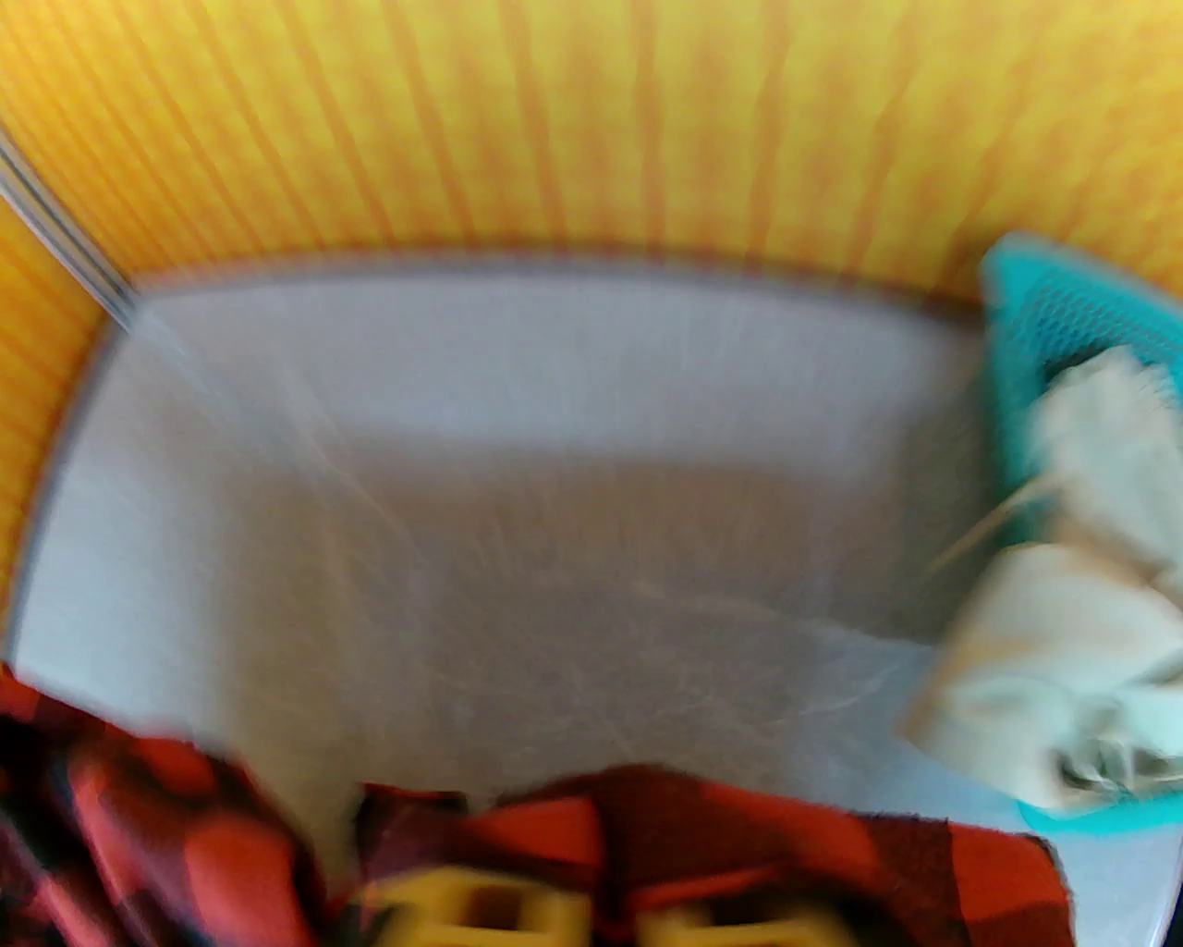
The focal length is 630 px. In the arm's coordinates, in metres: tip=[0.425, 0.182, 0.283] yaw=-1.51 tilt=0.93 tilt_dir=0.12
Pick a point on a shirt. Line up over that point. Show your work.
Shirt: pixel (739, 833)
Going straight down, the gripper lands at: (601, 809)
Offset right in the picture: about 0.020 m
Offset up in the picture: about -0.004 m
Picture right, in the arm's axes = (cos(yaw), sin(yaw)) = (cos(-1.51), sin(-1.51)) = (0.061, -0.998)
Picture up, in the arm's axes = (-sin(yaw), cos(yaw)) = (0.998, 0.061)
Move = offset right * picture right + offset up * picture up = 0.020 * (0.061, -0.998) + (-0.004) * (0.998, 0.061) = (-0.003, -0.020) m
New position = tip + move = (0.425, 0.182) + (-0.003, -0.020) = (0.422, 0.162) m
Length of the move = sqrt((-0.003)^2 + (-0.020)^2) = 0.02022 m
Lined up already (within 0.02 m)? 0.02022 >= 0.02, so no
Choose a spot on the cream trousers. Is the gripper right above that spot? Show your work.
Cream trousers: pixel (1090, 647)
Going straight down, the gripper lands at: (601, 809)
Offset right in the picture: about 0.188 m
Offset up in the picture: about 0.027 m
Picture right, in the arm's axes = (cos(yaw), sin(yaw)) = (cos(-1.51), sin(-1.51)) = (0.061, -0.998)
Picture up, in the arm's axes = (-sin(yaw), cos(yaw)) = (0.998, 0.061)
Move = offset right * picture right + offset up * picture up = 0.188 * (0.061, -0.998) + 0.027 * (0.998, 0.061) = (0.038, -0.186) m
New position = tip + move = (0.425, 0.182) + (0.038, -0.186) = (0.463, -0.004) m
Length of the move = sqrt(0.038^2 + (-0.186)^2) = 0.190 m
Lined up (within 0.02 m)? 0.190 >= 0.02, so no
